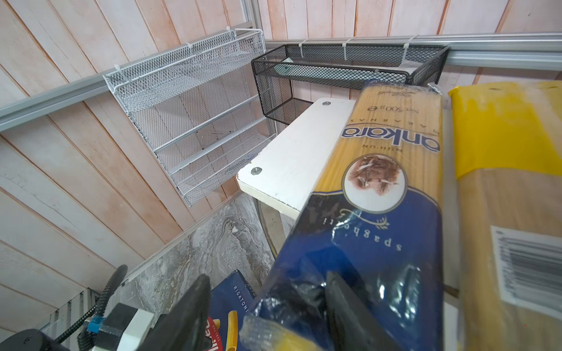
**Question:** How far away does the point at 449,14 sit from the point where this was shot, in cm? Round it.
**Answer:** 29

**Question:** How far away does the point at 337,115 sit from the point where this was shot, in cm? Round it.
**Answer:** 26

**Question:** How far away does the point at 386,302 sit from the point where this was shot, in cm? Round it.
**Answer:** 9

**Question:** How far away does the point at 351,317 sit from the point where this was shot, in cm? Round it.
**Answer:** 7

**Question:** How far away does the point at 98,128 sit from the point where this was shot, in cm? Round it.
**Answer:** 45

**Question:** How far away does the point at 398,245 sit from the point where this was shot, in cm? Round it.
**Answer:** 10

